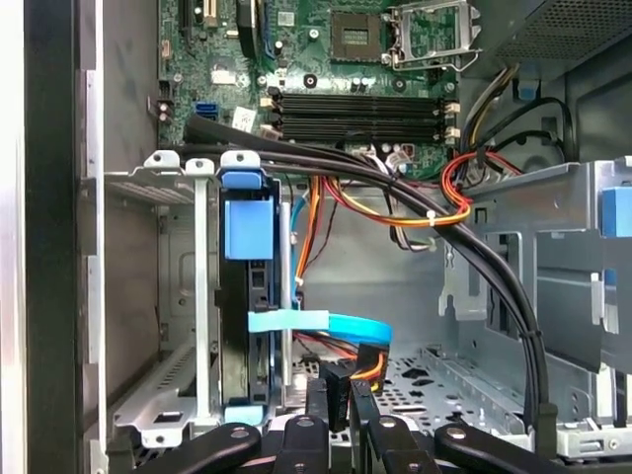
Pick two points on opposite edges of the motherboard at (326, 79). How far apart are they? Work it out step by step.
True size ≈ 24.2 cm
Edges: (160, 57), (454, 96)
Size in the image = √((454 − 160)² + (96 − 57)²) = 297 px
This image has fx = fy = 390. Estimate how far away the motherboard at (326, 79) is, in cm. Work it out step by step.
Distance from the camera = focal length × true size / size in the image = 390 × 24.2 / 297 = 31.8 cm
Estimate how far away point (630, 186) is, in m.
0.184
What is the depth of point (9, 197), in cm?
14.9
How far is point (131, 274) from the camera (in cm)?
25.7
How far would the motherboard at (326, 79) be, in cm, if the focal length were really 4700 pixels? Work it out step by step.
Distance from the camera = focal length × true size / size in the image = 4700 × 24.2 / 297 = 383.0 cm
